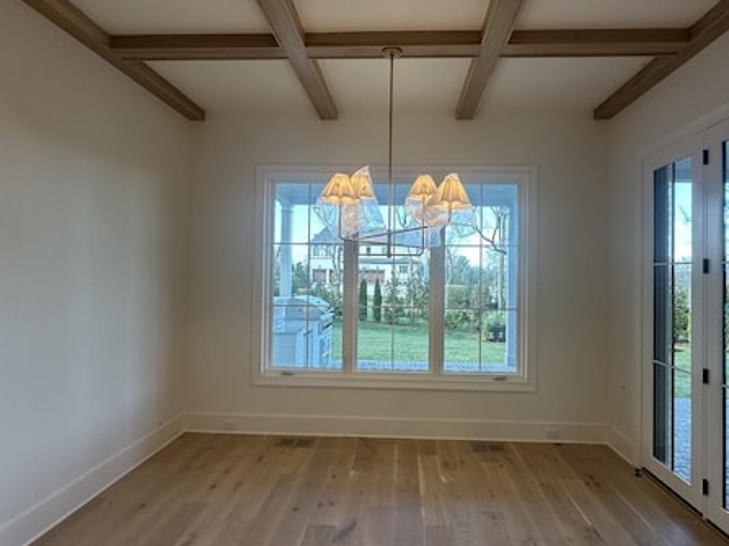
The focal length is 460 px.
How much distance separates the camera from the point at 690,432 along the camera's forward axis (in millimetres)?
2902

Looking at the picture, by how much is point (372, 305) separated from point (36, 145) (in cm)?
276

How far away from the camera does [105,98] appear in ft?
10.6

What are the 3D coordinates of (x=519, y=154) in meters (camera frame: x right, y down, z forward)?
(1.42, -1.09, 4.13)

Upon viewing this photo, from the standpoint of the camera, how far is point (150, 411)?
3878 millimetres

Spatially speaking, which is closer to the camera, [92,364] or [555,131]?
[92,364]

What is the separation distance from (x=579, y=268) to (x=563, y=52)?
1.96 m

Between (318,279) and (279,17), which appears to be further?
(318,279)

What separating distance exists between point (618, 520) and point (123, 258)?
12.4 feet

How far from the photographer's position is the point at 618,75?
11.0 feet

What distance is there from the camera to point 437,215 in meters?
2.68

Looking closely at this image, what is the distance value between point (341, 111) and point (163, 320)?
2.43 metres

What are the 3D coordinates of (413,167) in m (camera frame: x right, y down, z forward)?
(0.46, -0.98, 4.20)

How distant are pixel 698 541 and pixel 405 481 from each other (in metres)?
1.77

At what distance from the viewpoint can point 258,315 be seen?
4355 mm

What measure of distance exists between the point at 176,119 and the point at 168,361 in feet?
7.04

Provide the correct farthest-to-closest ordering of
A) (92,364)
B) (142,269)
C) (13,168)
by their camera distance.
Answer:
(142,269) > (92,364) > (13,168)

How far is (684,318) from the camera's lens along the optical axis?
3.02 meters

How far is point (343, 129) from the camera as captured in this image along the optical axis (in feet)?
14.0

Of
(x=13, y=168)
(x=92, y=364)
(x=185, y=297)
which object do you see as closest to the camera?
(x=13, y=168)

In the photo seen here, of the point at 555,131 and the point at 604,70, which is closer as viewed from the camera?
the point at 604,70

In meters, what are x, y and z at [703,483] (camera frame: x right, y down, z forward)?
(2.09, 1.29, 2.74)

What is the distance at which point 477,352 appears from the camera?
14.0ft
